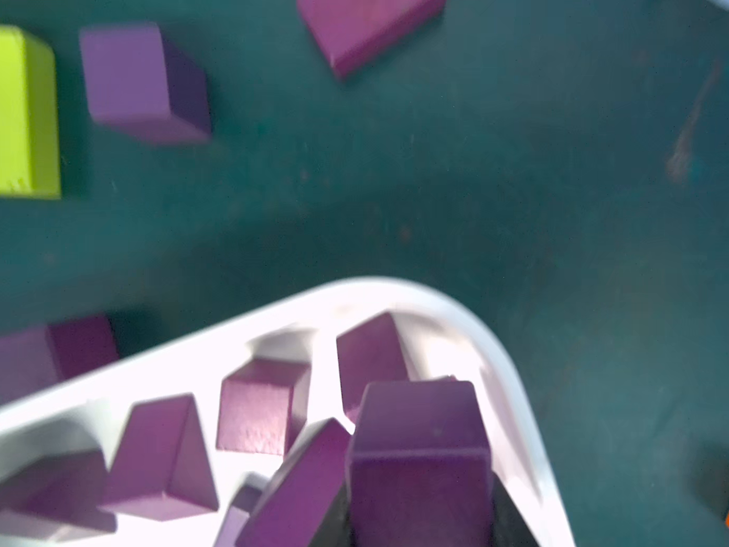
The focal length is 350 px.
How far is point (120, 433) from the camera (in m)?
0.17
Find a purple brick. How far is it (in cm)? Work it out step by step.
Position in the image: (418, 457)
Edge pixels: (347, 478), (491, 476)
Size in the image = sqrt((491 - 347)^2 + (478 - 476)^2) = 144 px
Actual size ≈ 3.0 cm
Depth = focal length * actual size / size in the image = 350 * 3.0 / 144 = 7.3 cm
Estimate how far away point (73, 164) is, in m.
0.16
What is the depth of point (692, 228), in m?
0.17
